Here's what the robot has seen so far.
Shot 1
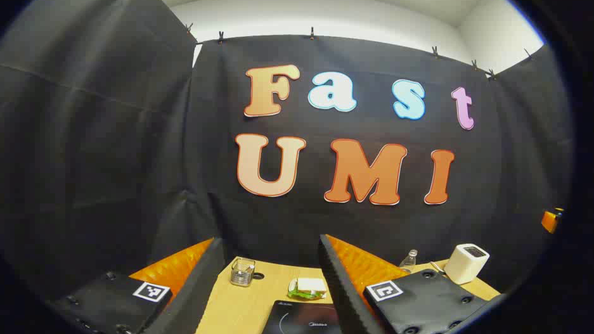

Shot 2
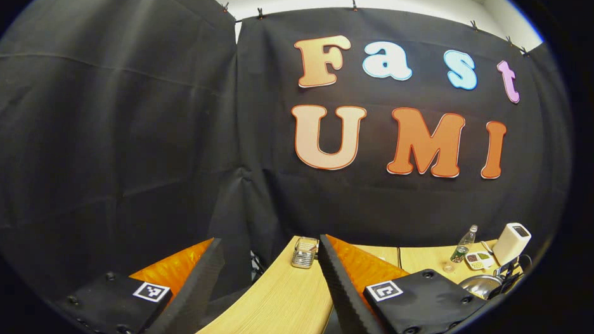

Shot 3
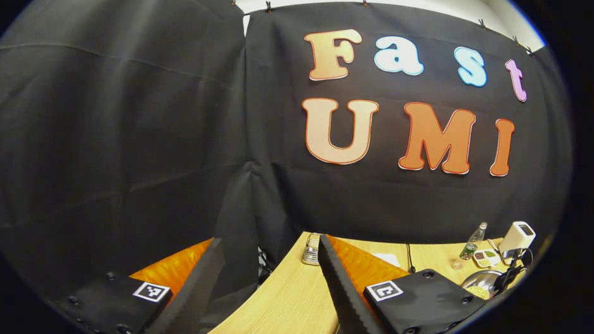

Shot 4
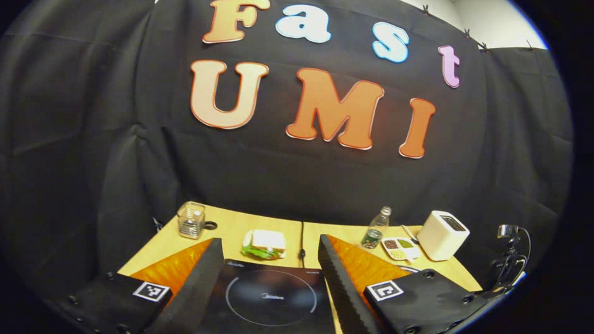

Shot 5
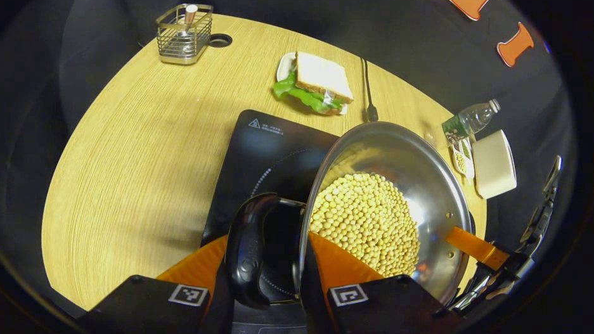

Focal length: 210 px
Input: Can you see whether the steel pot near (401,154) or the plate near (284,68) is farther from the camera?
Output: The plate.
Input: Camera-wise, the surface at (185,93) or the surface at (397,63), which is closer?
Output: The surface at (185,93).
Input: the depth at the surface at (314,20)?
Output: 14.7in.
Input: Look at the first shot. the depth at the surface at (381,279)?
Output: 3.3in.
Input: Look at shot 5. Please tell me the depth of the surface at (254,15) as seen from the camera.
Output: 14.5in.
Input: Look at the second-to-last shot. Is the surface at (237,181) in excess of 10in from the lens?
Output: Yes.
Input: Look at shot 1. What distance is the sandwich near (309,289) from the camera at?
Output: 21.0in.
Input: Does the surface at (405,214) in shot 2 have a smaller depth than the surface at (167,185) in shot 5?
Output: No.
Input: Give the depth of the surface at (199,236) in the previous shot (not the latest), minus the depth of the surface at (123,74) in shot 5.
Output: 12.2in.
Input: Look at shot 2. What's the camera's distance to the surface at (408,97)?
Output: 28.3in.
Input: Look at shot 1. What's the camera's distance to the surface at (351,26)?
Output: 40.6in.
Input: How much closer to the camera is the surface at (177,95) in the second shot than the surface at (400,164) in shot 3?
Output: 8.0in.
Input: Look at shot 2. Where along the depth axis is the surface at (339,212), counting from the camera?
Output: 33.7in.
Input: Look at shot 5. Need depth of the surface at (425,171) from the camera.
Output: 8.8in.
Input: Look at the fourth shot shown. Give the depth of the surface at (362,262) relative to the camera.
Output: 4.2in.
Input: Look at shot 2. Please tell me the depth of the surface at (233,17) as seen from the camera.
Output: 33.0in.
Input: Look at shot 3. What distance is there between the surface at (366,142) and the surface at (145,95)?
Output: 31.3in.
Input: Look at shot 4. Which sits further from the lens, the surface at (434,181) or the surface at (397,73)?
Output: The surface at (434,181).
